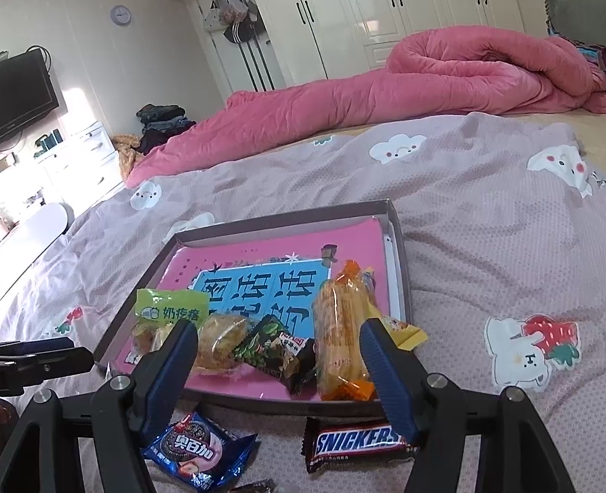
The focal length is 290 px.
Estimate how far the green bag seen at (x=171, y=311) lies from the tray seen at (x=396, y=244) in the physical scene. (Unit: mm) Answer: 230 mm
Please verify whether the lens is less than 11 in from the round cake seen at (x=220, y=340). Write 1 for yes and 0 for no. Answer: 1
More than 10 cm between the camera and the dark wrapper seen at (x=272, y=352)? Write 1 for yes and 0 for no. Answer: 1
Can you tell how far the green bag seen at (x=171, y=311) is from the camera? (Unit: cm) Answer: 25.6 cm
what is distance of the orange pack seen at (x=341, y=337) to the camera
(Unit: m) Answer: 0.173 m
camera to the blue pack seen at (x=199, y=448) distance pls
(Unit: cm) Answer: 15.2 cm
